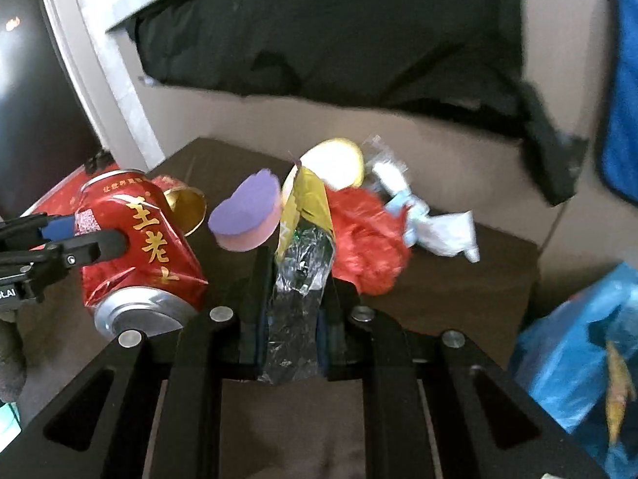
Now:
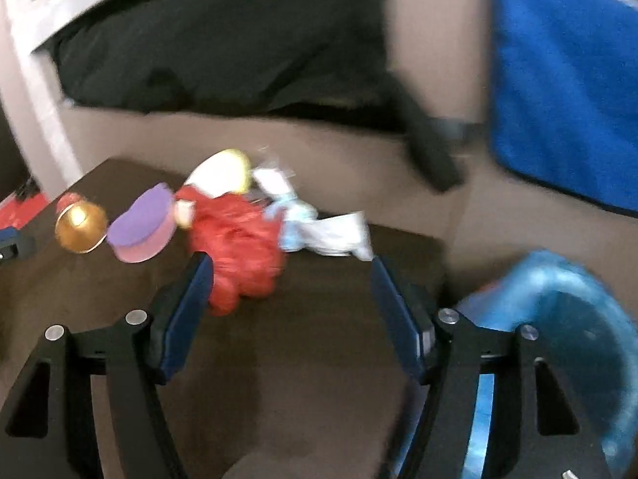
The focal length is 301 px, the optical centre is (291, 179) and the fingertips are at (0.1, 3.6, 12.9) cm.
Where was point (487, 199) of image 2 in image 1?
[584, 211]
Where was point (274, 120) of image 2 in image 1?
[391, 113]
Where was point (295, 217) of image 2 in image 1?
[414, 215]
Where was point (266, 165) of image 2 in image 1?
[381, 158]
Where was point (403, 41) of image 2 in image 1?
[530, 50]
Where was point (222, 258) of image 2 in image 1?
[349, 256]
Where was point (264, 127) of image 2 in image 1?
[380, 119]
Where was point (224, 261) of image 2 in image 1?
[351, 260]
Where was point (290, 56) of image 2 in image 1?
[421, 52]
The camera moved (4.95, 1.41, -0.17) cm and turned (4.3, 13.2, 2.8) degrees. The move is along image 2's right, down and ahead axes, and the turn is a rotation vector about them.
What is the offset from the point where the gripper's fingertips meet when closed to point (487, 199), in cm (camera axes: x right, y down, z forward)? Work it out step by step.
In image 1: (584, 211)
Lens distortion: too large to triangulate
Estimated depth ≈ 23.0 cm
Right of the camera ≈ 17.7 cm
Down from the camera ≈ 1.8 cm
Offset = (right, down, depth) − fingertips = (17.7, 1.8, 23.0) − (0.1, 3.6, 12.9) = (17.6, -1.8, 10.1) cm
Would closing now pinch that exact spot? no
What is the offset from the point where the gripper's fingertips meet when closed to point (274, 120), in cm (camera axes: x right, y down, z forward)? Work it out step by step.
In image 1: (391, 113)
Lens distortion: too large to triangulate
Estimated depth ≈ 31.1 cm
Right of the camera = (x − centre x) × depth / focal length = (274 − 291) × 31.1 / 301 = -1.8 cm
Down from the camera = (y − centre y) × depth / focal length = (120 − 179) × 31.1 / 301 = -6.1 cm
Offset = (right, down, depth) − fingertips = (-1.8, -6.1, 31.1) − (0.1, 3.6, 12.9) = (-1.9, -9.7, 18.2) cm
Would closing now pinch that exact spot? no
